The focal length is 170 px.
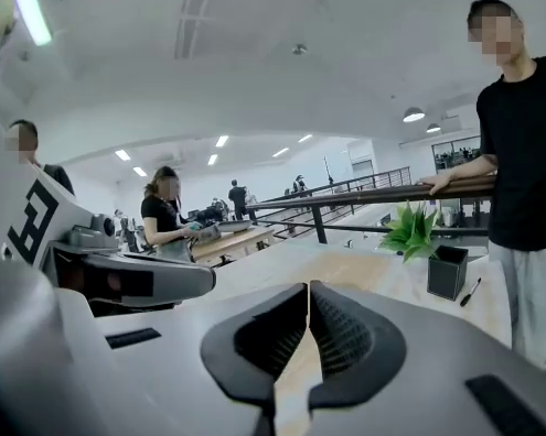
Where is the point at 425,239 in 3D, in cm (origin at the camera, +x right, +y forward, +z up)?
(36.6, 30.5, -6.5)

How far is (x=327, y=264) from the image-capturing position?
2.380ft

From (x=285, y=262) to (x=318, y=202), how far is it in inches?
21.69

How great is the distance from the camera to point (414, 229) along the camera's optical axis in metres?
0.311

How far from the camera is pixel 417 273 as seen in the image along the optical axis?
1.405 feet

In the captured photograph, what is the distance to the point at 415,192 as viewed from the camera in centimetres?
57.8

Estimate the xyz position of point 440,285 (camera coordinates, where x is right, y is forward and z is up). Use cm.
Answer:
(43.6, 29.9, -20.4)

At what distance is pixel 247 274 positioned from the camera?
33.82 inches

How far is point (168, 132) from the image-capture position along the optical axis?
2003mm

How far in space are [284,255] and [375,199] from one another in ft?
2.010

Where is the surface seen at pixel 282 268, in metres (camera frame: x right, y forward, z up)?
(0.045, 0.821, -0.250)

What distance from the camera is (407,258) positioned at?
0.325 meters

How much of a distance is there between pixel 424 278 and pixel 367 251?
31.7 cm

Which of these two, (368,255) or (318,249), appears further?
(318,249)

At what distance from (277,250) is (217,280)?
1.334ft

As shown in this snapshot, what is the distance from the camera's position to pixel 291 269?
788 mm

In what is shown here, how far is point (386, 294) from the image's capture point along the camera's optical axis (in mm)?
417

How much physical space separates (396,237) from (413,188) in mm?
426

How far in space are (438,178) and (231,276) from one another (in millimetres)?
1098
